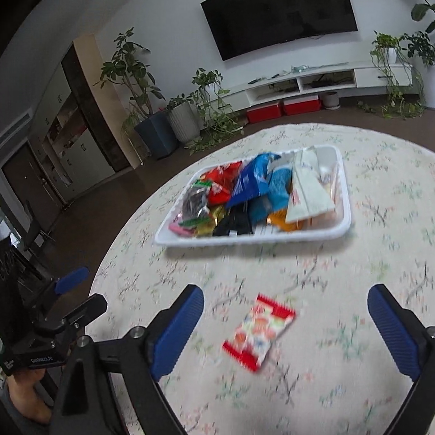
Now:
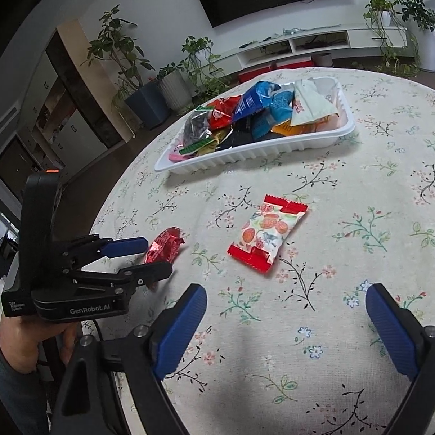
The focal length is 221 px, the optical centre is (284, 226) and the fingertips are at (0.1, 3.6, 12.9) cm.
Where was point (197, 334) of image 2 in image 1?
[196, 410]
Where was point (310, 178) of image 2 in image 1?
[301, 278]
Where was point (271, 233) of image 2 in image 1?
[260, 339]
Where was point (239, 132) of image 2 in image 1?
[236, 215]
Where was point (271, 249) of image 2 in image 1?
[259, 354]
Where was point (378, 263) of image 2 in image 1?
[353, 372]
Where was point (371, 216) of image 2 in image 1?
[354, 325]
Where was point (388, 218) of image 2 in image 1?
[369, 328]
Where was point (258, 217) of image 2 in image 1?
[249, 321]
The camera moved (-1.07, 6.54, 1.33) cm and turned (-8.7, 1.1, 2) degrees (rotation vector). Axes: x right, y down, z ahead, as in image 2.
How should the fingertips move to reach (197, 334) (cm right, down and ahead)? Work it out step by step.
Match in image 1: (196, 410)
Lens distortion: too large to triangulate
Depth: about 15.0 cm
Right of the camera: about -7.0 cm
Down from the camera: about 8.6 cm
From the fingertips = (right, down, depth) - fingertips = (-7.0, 8.6, 15.0) - (0.1, 3.6, 12.9) = (-7.1, 5.0, 2.1) cm
Between the fingers? no
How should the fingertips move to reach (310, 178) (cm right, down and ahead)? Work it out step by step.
Match in image 1: (301, 278)
Lens distortion: small
Corrected for the turn = (301, 278) rotated by (8.7, -1.1, -2) degrees = (298, 243)
Disparity in y = 243 - 178 = 65 px
Pixels from centre = 243 - 226 = 17 px
Depth = (focal length * move down - pixels from centre * move ahead) / disparity = (221 * 6.54 - 17 * 1.33) / 65 = (1445.34 - 22.61) / 65 = 1422.73 / 65 = 21.9 cm
Right of the camera = (x - centre x) * depth / focal length = (310 - 284) * 21.9 / 221 = 2.6 cm
Down from the camera = (y - centre y) * depth / focal length = (178 - 226) * 21.9 / 221 = -4.8 cm
From the fingertips = (right, down, depth) - fingertips = (2.6, -4.8, 21.9) - (0.1, 3.6, 12.9) = (2.5, -8.4, 9.0) cm
Between the fingers? no
